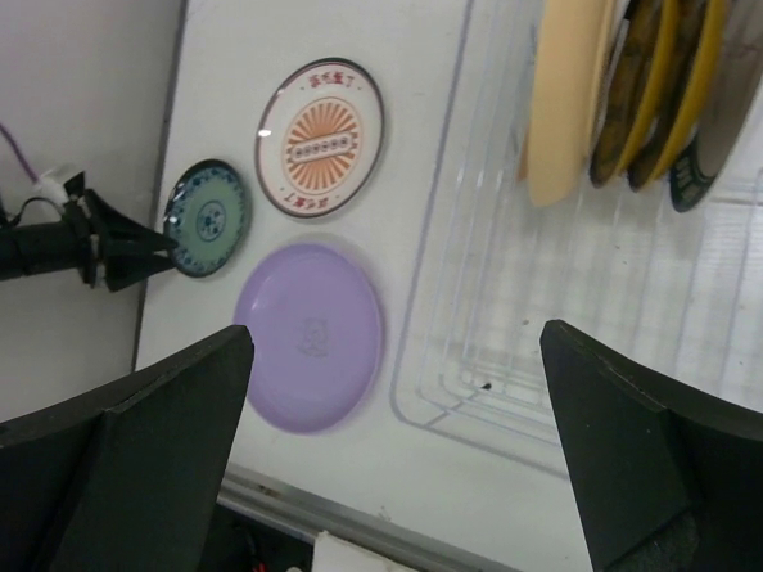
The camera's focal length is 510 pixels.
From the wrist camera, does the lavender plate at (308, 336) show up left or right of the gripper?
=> left
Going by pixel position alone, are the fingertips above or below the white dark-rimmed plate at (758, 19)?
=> below
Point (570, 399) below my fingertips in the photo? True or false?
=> true
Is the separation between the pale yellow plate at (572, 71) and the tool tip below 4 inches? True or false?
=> false
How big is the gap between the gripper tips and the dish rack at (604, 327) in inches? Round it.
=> 12 inches
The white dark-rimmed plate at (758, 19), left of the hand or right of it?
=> right
